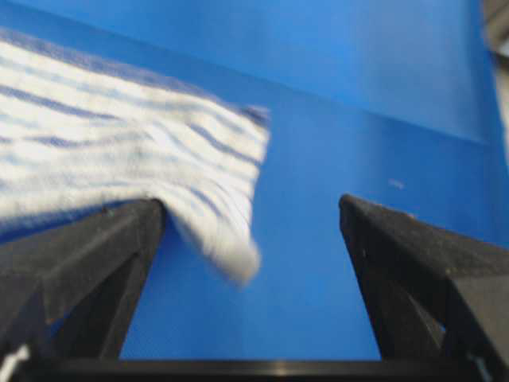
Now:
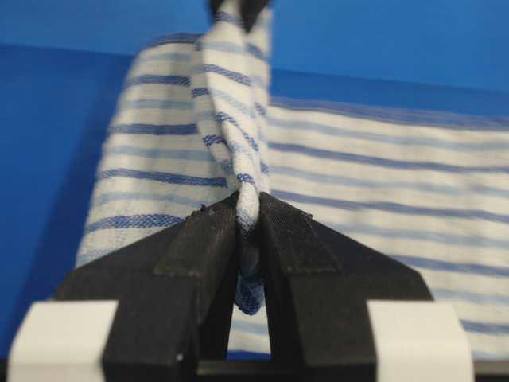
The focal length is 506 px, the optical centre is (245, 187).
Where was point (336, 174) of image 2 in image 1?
out of view
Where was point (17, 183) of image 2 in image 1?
out of view
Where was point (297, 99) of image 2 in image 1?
out of view
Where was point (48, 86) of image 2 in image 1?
out of view
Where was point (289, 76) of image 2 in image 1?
out of view
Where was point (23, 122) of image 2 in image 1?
out of view
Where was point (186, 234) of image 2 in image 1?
on the gripper
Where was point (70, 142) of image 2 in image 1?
out of view
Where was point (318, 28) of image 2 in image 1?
out of view
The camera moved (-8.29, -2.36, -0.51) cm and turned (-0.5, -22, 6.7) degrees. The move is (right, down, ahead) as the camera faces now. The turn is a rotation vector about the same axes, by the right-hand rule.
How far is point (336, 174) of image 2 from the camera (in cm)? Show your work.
In image 1: out of view, so can't triangulate
Estimated depth ≈ 24.9 cm
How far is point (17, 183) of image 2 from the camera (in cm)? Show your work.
In image 1: out of view, so can't triangulate
Estimated depth ≈ 25.7 cm
